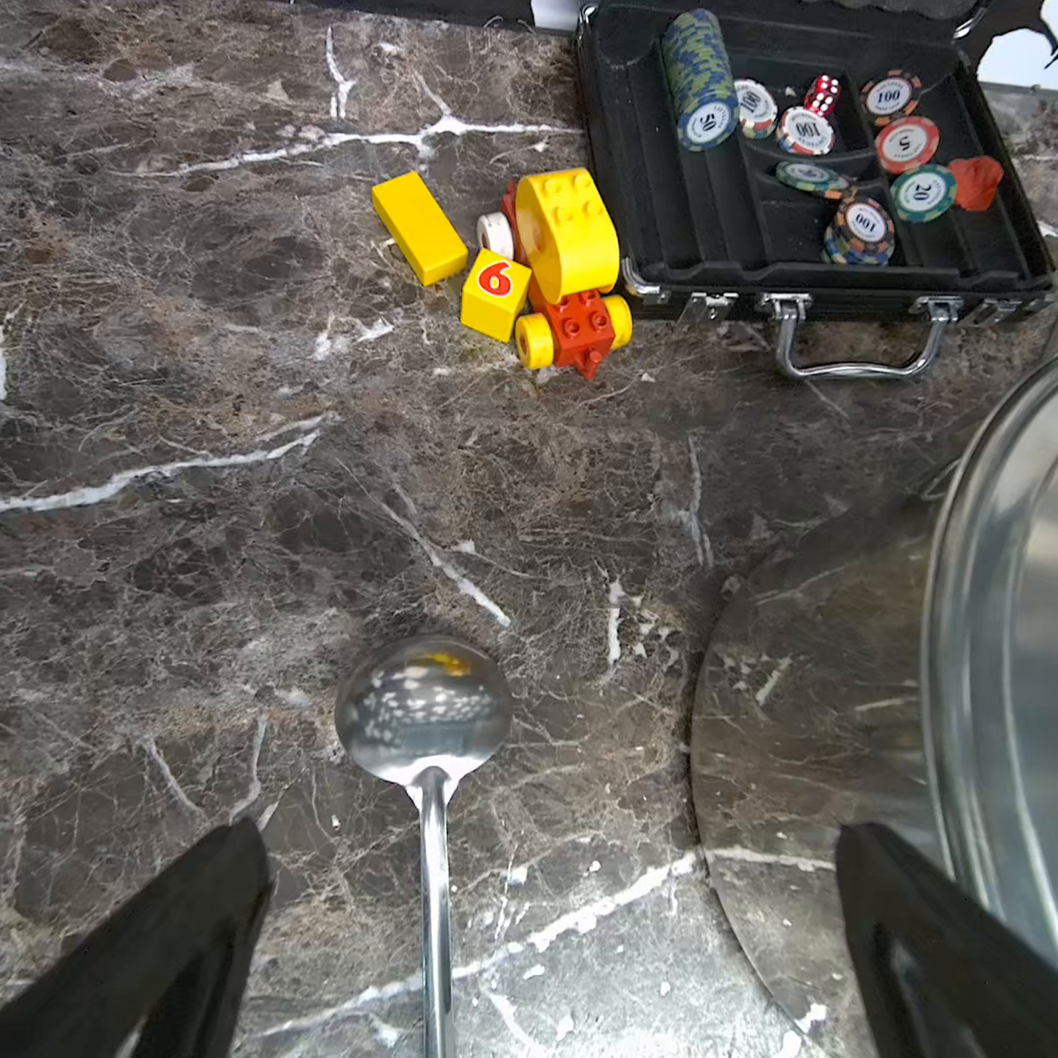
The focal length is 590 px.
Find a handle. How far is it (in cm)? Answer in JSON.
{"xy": [435, 868], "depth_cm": 22.9}
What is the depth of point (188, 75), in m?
0.354
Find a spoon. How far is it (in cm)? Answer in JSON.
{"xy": [424, 699], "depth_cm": 23.8}
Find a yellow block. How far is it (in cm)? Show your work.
Location: (406, 207)
Edge pixels: (391, 180), (450, 275)
Span in pixels = sqrt((450 - 391)^2 + (275 - 180)^2) = 112 px
Actual span ≈ 6.3 cm
Depth = focal length * actual span / span in pixels = 590 * 6.3 / 112 = 33.2 cm
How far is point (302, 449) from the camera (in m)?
0.298
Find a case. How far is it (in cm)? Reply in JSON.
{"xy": [718, 233], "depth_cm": 36.8}
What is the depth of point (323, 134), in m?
0.358
